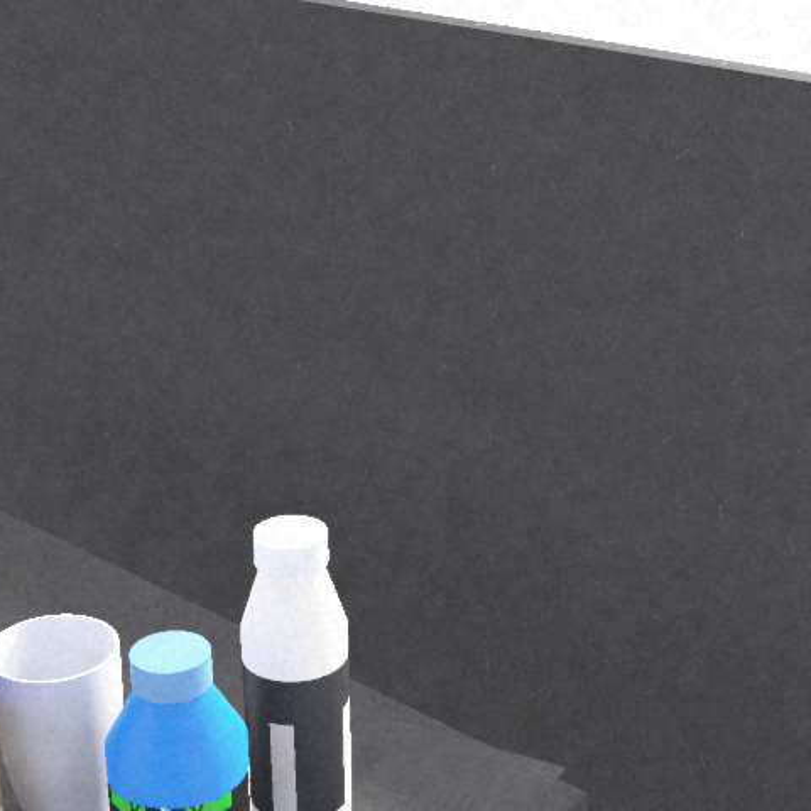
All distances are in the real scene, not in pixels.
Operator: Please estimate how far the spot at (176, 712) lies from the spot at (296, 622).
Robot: 0.07 m
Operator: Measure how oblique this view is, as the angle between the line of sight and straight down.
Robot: 67°
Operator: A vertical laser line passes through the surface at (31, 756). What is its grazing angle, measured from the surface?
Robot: 4°
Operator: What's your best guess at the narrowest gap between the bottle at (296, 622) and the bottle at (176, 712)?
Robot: 0.03 m
